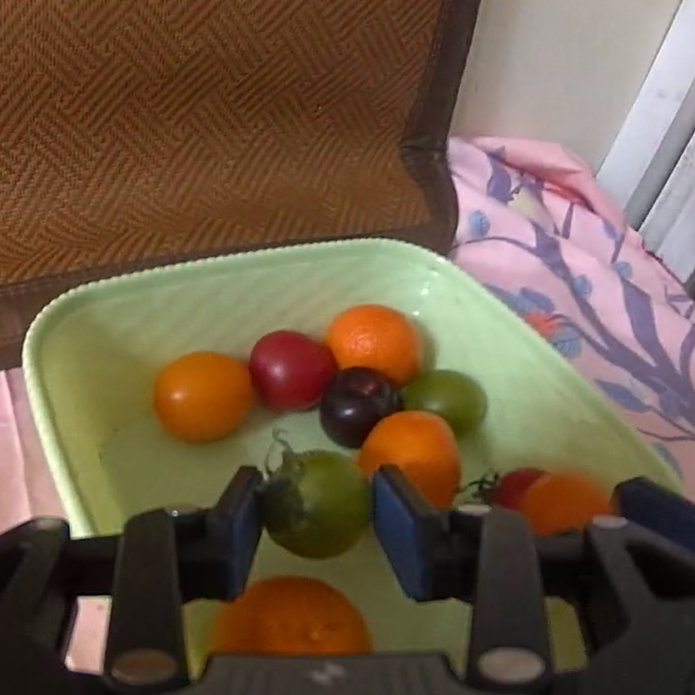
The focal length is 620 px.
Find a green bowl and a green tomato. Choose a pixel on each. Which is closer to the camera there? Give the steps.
Green bowl: pixel (230, 281), depth ~ 21.8 cm
Green tomato: pixel (319, 503), depth ~ 13.8 cm
Comparison: 13.8 < 21.8
Answer: green tomato
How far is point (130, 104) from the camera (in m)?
0.26
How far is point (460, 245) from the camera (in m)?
0.38
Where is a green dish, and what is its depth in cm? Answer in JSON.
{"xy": [554, 406], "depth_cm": 22.0}
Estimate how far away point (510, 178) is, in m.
0.40
